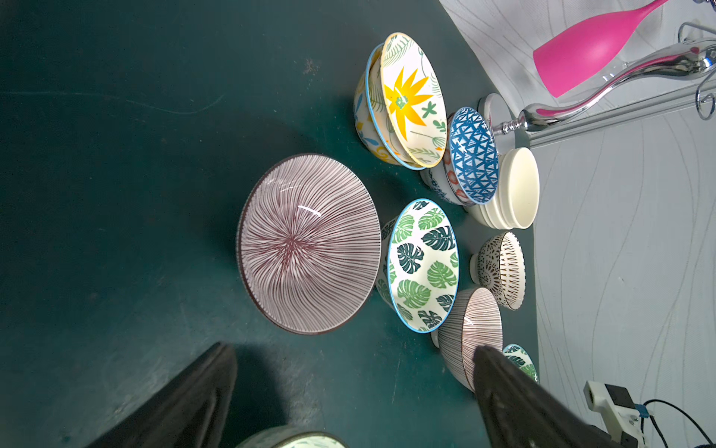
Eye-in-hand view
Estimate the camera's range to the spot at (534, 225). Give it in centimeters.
71.4
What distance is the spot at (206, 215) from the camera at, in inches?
6.9
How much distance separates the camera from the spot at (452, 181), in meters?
0.291
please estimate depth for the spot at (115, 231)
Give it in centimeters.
14.4
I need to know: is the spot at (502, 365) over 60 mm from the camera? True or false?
True.
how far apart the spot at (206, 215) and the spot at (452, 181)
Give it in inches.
9.8
